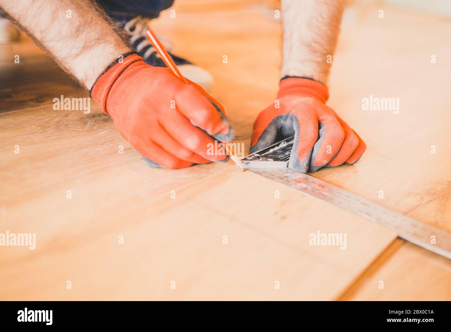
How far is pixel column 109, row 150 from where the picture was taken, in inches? 24
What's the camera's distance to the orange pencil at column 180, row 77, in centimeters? 55
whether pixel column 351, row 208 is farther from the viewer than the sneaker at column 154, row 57 No
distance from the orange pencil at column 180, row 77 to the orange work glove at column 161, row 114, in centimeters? 5
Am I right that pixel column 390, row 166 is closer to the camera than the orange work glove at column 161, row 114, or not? No
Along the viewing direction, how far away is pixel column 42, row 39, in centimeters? 58
